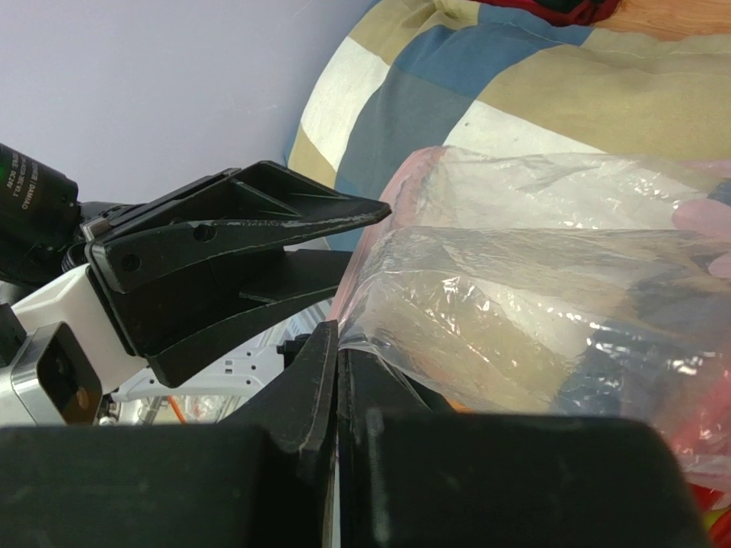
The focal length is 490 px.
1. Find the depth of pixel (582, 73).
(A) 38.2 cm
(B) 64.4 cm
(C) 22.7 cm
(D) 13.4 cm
(A) 38.2 cm
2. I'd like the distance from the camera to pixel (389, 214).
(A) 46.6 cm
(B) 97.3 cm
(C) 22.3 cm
(C) 22.3 cm
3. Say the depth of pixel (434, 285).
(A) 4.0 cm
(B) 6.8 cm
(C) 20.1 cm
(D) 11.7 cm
(C) 20.1 cm
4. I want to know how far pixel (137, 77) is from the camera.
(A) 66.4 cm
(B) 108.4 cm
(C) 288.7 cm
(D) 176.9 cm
(A) 66.4 cm
